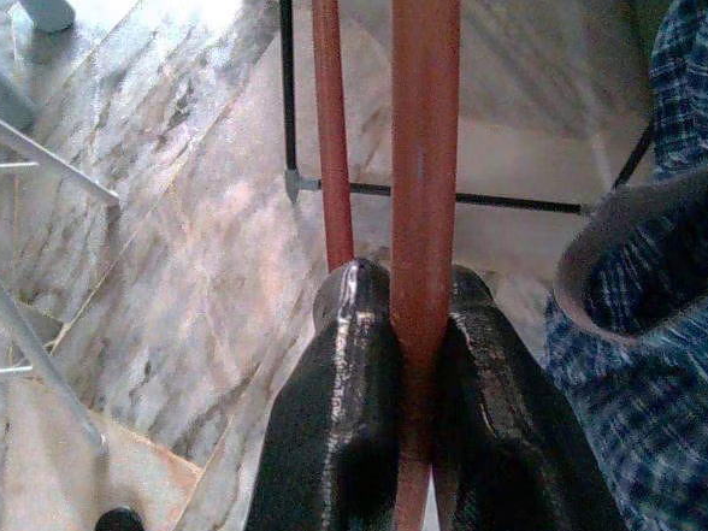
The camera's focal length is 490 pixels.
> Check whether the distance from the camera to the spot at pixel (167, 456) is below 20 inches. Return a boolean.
False
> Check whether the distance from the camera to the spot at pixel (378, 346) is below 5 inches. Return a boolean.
True
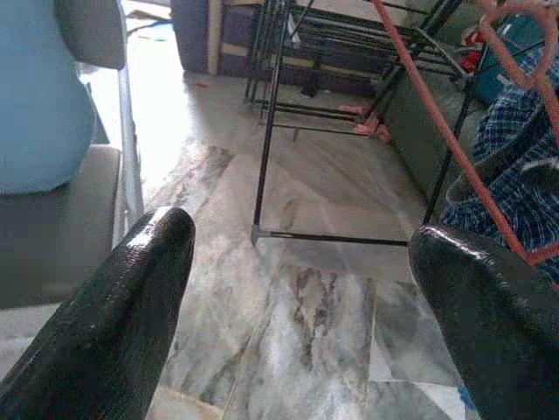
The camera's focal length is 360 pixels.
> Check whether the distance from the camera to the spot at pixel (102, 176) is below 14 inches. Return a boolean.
False
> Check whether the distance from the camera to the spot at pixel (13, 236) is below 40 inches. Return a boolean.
True
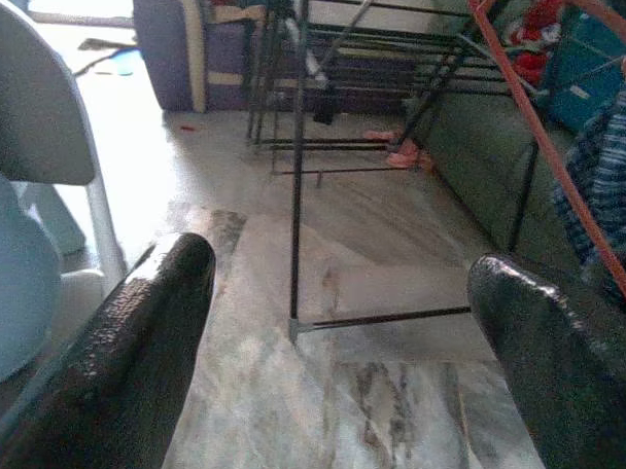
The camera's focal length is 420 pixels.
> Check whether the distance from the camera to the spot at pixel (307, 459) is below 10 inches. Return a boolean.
False
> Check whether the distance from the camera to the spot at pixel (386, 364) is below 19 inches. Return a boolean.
False
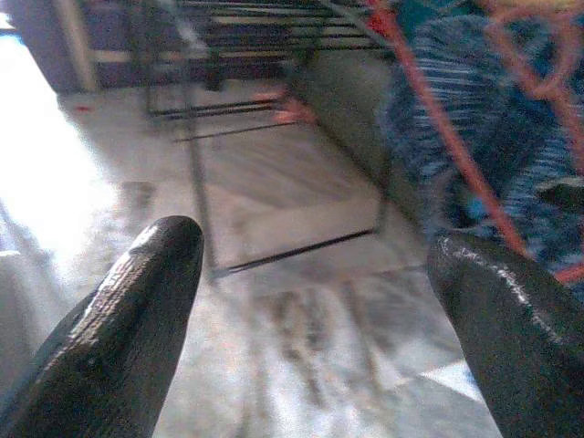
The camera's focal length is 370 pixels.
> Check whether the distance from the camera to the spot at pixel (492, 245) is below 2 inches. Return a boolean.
False
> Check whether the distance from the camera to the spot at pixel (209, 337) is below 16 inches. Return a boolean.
False
